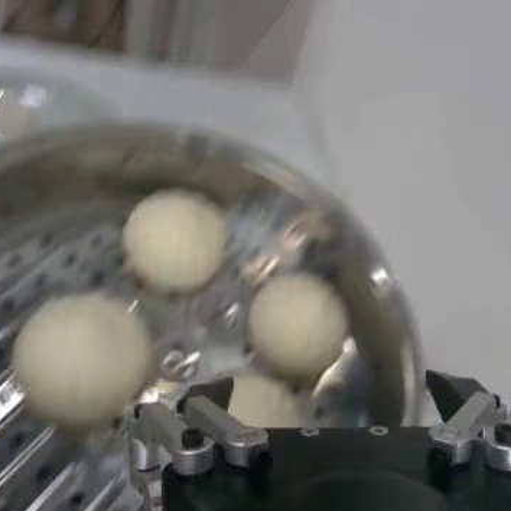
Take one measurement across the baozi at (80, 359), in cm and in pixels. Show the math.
Actual size: about 7.4 cm
Endpoints: (39, 411), (125, 303)
Size in the image = sqrt((125 - 39)^2 + (411 - 303)^2) = 138 px
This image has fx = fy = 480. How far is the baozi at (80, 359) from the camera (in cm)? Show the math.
Depth = focal length * actual size / size in the image = 480 * 7.4 / 138 = 25.7 cm
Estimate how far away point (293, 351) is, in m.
0.32
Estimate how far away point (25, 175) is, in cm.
29.7
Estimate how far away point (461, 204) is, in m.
0.54
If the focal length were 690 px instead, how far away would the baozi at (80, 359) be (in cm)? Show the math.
Depth = focal length * actual size / size in the image = 690 * 7.4 / 138 = 37.0 cm
